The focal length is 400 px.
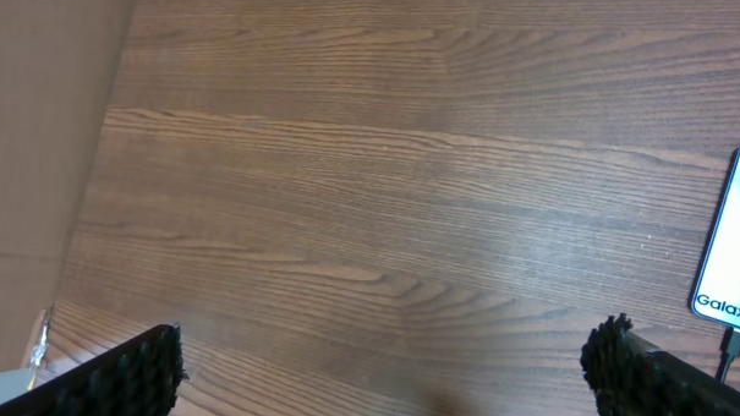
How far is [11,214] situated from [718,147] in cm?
79.0

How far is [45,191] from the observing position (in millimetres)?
535

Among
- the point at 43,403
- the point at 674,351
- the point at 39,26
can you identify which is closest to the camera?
the point at 43,403

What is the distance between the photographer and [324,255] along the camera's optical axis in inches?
17.84

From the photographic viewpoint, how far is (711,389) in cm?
6.6

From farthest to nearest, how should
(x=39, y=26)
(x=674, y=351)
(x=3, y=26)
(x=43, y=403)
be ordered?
1. (x=39, y=26)
2. (x=3, y=26)
3. (x=674, y=351)
4. (x=43, y=403)

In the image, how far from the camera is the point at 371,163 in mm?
455

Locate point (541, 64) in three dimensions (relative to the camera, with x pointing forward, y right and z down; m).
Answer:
(0.417, 0.181, -0.152)

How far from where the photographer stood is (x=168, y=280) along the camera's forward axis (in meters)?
0.51

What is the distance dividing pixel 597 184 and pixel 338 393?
340 mm

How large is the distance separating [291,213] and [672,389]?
43.0 cm

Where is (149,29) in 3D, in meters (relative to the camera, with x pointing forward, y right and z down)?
(0.593, -0.331, -0.267)

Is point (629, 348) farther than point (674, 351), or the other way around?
point (674, 351)

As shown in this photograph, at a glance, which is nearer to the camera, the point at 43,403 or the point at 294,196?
the point at 43,403

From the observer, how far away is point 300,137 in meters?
0.49

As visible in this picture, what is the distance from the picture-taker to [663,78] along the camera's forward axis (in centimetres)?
38.1

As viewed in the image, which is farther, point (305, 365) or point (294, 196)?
point (294, 196)

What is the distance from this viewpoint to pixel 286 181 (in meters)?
0.48

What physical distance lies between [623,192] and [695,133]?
84mm

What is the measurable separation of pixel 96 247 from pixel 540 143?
0.59 metres

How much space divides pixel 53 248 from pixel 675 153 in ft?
2.50

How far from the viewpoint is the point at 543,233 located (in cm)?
38.9

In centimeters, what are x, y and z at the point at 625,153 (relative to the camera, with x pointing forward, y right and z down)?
(38.0, 24.7, -5.3)
